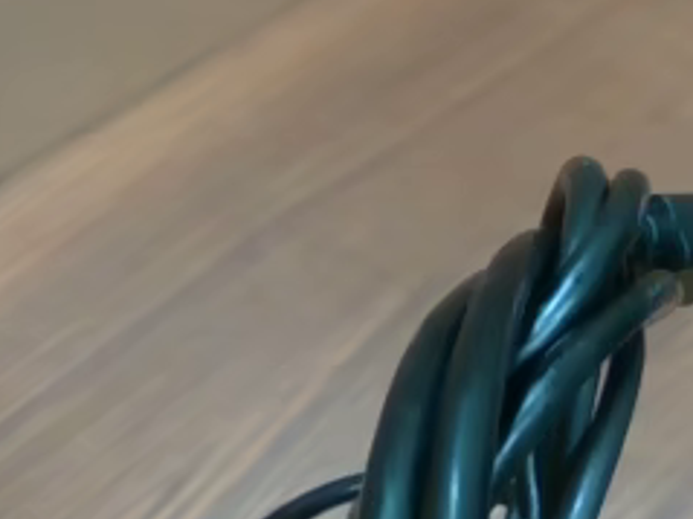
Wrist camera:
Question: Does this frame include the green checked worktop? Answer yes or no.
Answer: no

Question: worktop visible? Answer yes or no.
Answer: yes

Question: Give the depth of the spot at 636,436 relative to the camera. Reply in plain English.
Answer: Looking through the camera, the spot at 636,436 is about 43.6 centimetres away.

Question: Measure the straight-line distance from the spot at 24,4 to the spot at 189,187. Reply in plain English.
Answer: The distance separating the spot at 24,4 and the spot at 189,187 is roughly 14.0 centimetres.

